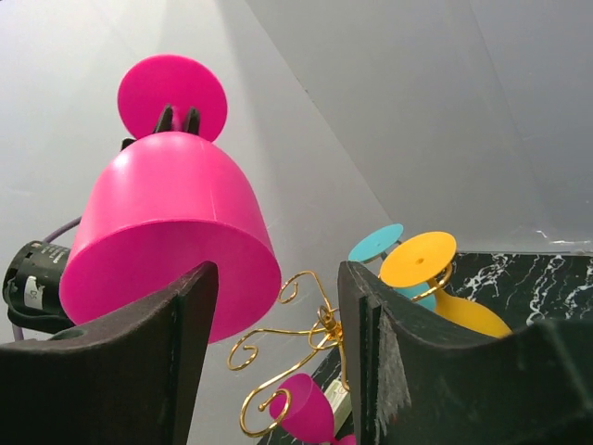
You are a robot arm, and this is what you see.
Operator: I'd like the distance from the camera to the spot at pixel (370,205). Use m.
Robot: 0.979 m from the camera.
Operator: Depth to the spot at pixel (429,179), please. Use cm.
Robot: Its depth is about 82.6 cm.
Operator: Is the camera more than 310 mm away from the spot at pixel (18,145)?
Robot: Yes
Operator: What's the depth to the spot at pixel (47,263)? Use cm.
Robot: It's roughly 28.6 cm from the lens.
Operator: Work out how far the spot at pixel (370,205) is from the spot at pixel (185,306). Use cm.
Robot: It comes to 90.9 cm.
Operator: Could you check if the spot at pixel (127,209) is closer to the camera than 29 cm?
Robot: Yes
